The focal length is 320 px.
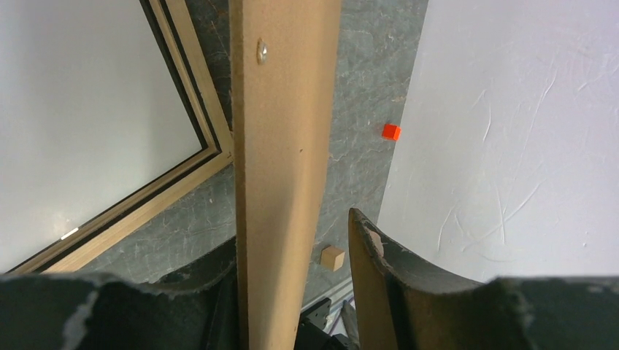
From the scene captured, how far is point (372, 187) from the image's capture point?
25.78 inches

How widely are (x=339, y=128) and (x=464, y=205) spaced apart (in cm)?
34.9

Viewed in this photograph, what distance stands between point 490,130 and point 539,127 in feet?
0.260

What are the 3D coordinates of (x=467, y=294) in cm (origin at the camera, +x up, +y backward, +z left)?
(-1.2, -3.3, -1.6)

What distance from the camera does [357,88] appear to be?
498 mm

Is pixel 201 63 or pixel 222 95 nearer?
pixel 201 63

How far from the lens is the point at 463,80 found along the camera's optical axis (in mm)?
637

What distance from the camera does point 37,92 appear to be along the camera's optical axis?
0.639ft

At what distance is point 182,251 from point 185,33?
8.02 inches

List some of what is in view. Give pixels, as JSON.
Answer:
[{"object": "small metal fitting", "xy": [260, 49]}]

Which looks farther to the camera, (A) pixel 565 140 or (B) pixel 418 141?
(B) pixel 418 141

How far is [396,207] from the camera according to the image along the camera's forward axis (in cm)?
74.1

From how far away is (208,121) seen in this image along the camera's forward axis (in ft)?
0.928

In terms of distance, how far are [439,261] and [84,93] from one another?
0.692 metres

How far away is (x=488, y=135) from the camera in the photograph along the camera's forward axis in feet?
2.034

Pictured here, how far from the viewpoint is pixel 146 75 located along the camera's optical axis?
242 millimetres

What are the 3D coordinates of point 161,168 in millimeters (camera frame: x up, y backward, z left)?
(7, -271, 132)

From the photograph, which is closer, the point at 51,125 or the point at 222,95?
the point at 51,125
